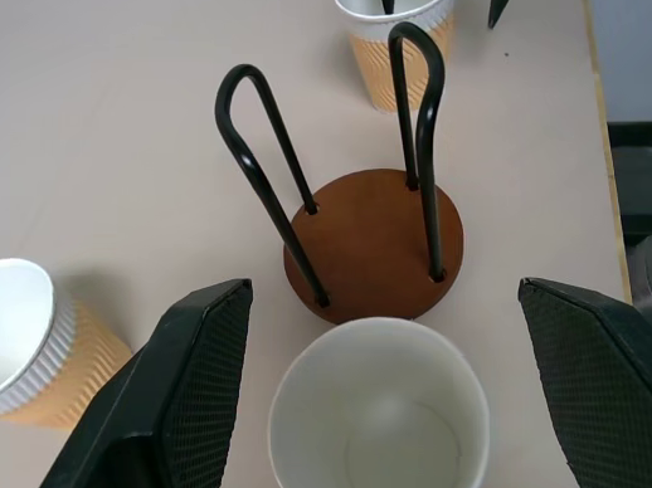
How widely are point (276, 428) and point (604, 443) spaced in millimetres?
117

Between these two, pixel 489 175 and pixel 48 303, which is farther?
pixel 489 175

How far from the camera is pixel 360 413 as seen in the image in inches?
9.36

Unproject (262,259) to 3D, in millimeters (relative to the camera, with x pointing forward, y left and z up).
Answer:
(303, 39, -10)

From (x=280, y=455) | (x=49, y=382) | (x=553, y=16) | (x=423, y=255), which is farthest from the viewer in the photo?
(x=553, y=16)

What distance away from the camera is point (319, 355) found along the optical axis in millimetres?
182

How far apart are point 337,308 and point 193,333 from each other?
0.20m

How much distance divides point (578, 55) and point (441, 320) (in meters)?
0.21

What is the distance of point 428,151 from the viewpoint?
18.1 centimetres

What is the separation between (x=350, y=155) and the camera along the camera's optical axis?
1.081 ft

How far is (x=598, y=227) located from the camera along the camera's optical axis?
0.878 feet

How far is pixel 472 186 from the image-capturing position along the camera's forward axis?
0.973 ft

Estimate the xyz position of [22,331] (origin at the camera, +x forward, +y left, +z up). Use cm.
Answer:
(24.2, 14.9, -4.3)

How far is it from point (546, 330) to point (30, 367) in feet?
0.64

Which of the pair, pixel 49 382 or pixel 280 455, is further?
pixel 49 382

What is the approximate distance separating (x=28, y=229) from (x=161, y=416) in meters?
0.37

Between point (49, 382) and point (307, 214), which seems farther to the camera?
point (307, 214)

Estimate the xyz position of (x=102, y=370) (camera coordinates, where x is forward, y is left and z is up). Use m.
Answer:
(0.242, 0.110, -0.062)

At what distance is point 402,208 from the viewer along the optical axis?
291mm

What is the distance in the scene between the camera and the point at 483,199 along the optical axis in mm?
291

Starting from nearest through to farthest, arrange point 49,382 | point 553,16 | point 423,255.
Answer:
1. point 49,382
2. point 423,255
3. point 553,16

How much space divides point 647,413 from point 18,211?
42.7 centimetres

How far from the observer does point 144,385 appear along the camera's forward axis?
6.4 centimetres
